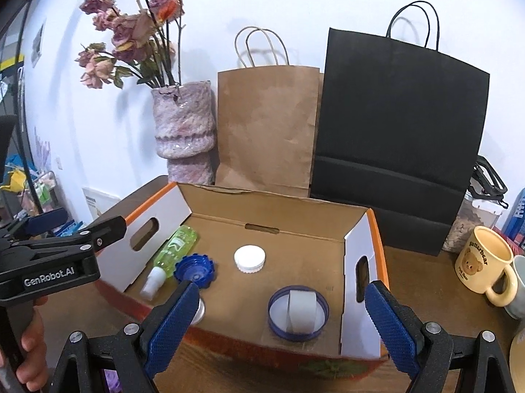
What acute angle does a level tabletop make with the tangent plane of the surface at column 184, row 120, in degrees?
86 degrees

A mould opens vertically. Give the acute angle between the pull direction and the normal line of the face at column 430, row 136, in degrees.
89 degrees

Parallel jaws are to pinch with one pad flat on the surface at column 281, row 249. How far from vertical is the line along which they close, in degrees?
1 degree

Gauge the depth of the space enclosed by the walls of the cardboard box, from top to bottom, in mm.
67 millimeters

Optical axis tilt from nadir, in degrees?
62 degrees

